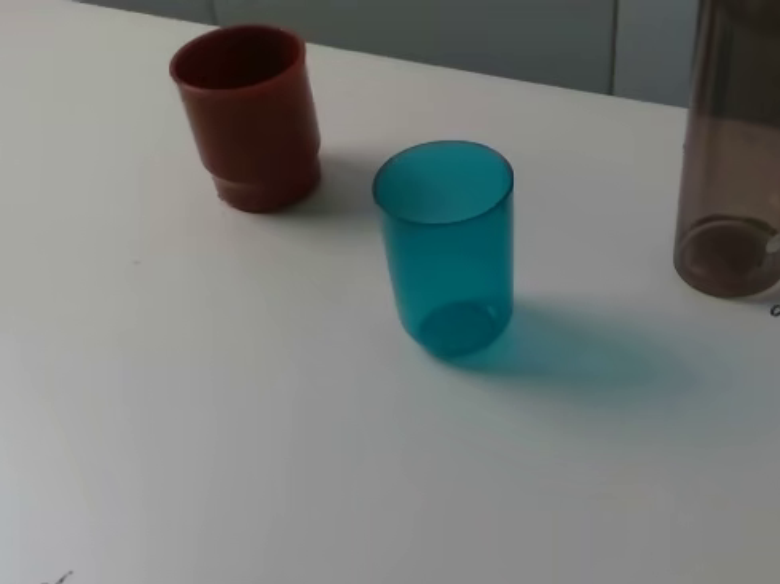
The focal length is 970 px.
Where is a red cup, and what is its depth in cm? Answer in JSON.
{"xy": [251, 114], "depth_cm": 48.6}
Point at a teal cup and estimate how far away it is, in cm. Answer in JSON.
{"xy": [445, 243], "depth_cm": 38.0}
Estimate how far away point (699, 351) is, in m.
0.425
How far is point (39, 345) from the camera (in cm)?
46.5
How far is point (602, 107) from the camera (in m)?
0.555
